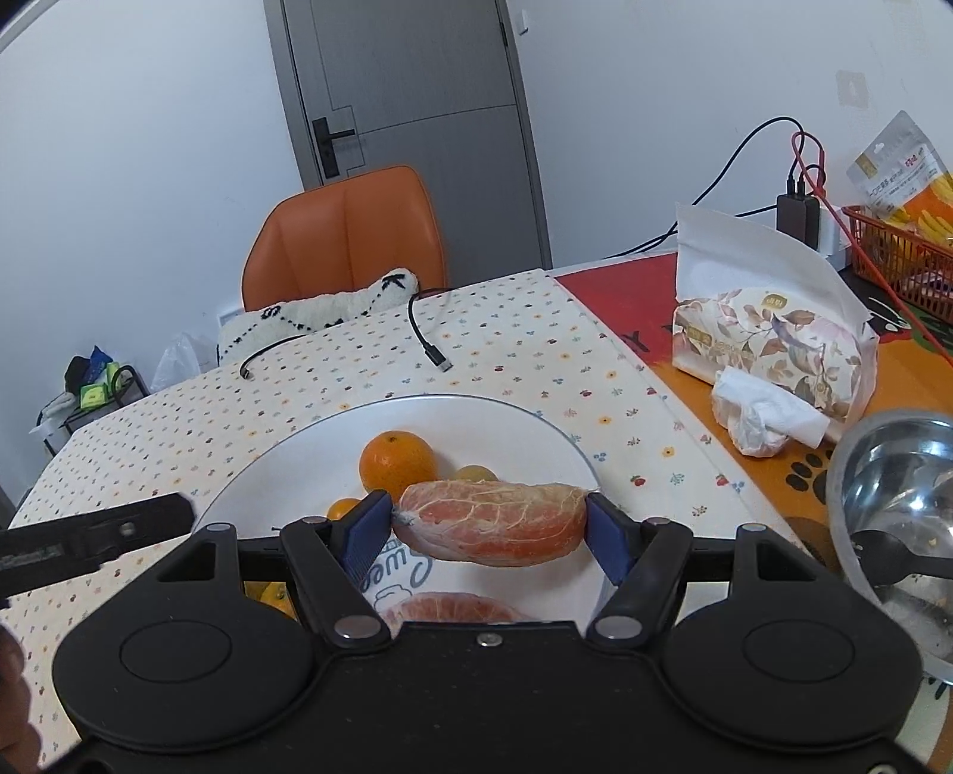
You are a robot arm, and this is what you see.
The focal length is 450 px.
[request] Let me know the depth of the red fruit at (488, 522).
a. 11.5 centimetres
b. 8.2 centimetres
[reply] a.
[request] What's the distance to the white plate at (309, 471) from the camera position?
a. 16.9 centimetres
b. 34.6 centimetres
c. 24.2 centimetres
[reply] c.
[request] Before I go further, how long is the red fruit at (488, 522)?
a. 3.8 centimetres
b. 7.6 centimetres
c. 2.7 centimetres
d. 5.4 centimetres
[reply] d.
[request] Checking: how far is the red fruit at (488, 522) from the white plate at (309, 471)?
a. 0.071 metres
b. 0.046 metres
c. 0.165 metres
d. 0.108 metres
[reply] c.
